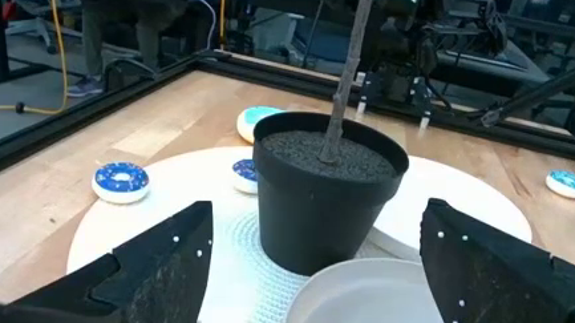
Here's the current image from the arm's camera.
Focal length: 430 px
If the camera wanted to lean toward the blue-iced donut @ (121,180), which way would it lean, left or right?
left
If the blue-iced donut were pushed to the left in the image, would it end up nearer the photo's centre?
no
